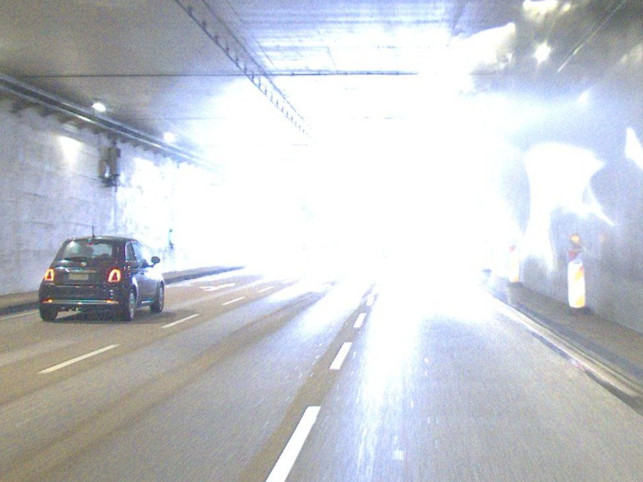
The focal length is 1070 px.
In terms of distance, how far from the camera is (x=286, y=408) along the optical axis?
31.6ft

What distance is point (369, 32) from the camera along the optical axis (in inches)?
792

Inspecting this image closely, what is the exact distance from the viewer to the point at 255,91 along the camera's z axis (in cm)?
2810

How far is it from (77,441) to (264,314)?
12582mm

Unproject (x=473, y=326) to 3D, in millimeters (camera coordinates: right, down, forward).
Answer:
(2538, 1366, 17745)

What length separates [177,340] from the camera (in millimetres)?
15958

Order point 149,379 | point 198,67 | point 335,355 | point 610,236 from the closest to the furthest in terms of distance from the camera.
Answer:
point 149,379 → point 335,355 → point 610,236 → point 198,67

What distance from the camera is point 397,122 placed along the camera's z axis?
35971 mm

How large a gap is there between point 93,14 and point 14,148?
26.2 feet

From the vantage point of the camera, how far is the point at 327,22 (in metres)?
19.2

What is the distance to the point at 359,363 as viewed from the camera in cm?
1270

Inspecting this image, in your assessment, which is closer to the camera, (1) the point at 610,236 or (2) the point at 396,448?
(2) the point at 396,448

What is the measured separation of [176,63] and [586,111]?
8.85 meters

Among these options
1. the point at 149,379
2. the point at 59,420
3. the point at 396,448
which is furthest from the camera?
the point at 149,379

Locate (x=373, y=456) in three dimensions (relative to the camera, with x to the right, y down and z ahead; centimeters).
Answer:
(36, 142, 739)

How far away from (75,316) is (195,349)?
489 centimetres

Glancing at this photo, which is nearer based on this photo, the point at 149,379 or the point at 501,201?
the point at 149,379

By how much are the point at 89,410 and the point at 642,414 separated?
15.8ft

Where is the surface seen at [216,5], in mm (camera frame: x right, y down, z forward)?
(-1692, -3658, 17682)

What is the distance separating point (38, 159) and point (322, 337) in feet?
44.1

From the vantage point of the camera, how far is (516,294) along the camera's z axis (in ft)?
82.8

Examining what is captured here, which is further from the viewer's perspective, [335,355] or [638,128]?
[638,128]

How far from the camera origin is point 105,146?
33.2 m
